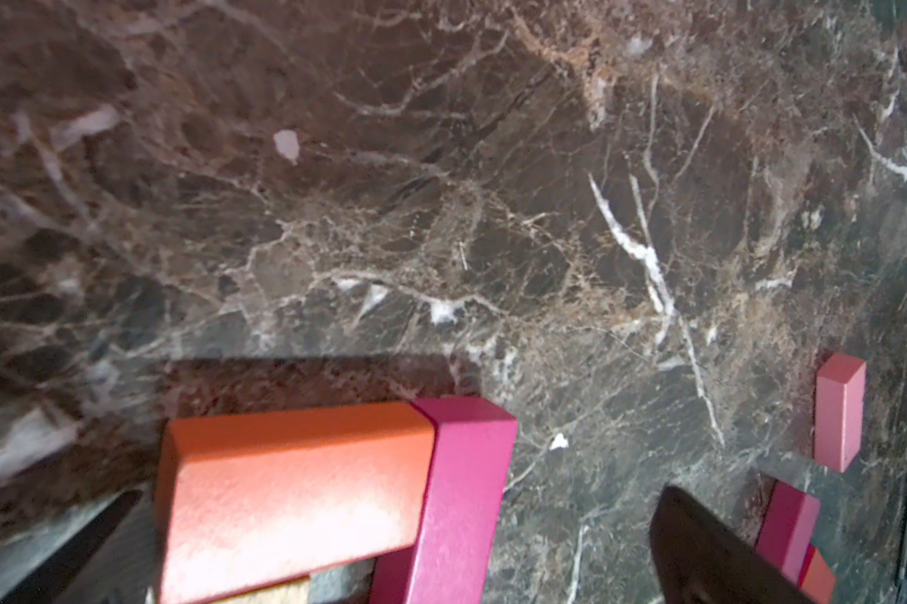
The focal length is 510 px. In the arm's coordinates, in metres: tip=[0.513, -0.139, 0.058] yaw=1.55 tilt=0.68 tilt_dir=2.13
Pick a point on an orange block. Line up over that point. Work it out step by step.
Orange block: pixel (292, 494)
Spot straight below the gripper: (345, 461)
Gap right in the image ≈ -0.013 m
Gap up in the image ≈ -0.003 m
Image right, in the arm's axes = (cos(yaw), sin(yaw)) = (cos(1.55), sin(1.55)) = (0.021, 1.000)
Image up, in the arm's axes = (-sin(yaw), cos(yaw)) = (-1.000, 0.021)
Move = gap right · image right + gap up · image up = -0.013 · (0.021, 1.000) + (-0.003) · (-1.000, 0.021) = (0.003, -0.013) m
Target = tip + move = (0.513, -0.139) + (0.003, -0.013) = (0.516, -0.152) m
Distance to move = √(0.003² + (-0.013)²) = 0.013 m
Lined up to begin with (within 0.02 m)? 0.013 < 0.02, so yes
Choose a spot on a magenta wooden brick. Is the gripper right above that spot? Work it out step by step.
Magenta wooden brick: pixel (428, 583)
Spot straight below the gripper: (345, 461)
Gap right in the image ≈ 0.024 m
Gap up in the image ≈ -0.040 m
Image right, in the arm's axes = (cos(yaw), sin(yaw)) = (cos(1.55), sin(1.55)) = (0.021, 1.000)
Image up, in the arm's axes = (-sin(yaw), cos(yaw)) = (-1.000, 0.021)
Move = gap right · image right + gap up · image up = 0.024 · (0.021, 1.000) + (-0.040) · (-1.000, 0.021) = (0.041, 0.023) m
Target = tip + move = (0.513, -0.139) + (0.041, 0.023) = (0.554, -0.116) m
Distance to move = √(0.041² + 0.023²) = 0.047 m
Lined up (within 0.02 m)? 0.047 ≥ 0.02, so no
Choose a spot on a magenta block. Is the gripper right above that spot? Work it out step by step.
Magenta block: pixel (842, 375)
Spot straight below the gripper: (345, 461)
Gap right in the image ≈ 0.329 m
Gap up in the image ≈ -0.057 m (measured parallel to the ground, though from here the point appears above the landing spot)
Image right, in the arm's axes = (cos(yaw), sin(yaw)) = (cos(1.55), sin(1.55)) = (0.021, 1.000)
Image up, in the arm's axes = (-sin(yaw), cos(yaw)) = (-1.000, 0.021)
Move = gap right · image right + gap up · image up = 0.329 · (0.021, 1.000) + (-0.057) · (-1.000, 0.021) = (0.064, 0.328) m
Target = tip + move = (0.513, -0.139) + (0.064, 0.328) = (0.577, 0.189) m
Distance to move = √(0.064² + 0.328²) = 0.334 m
Lined up (within 0.02 m)? 0.334 ≥ 0.02, so no
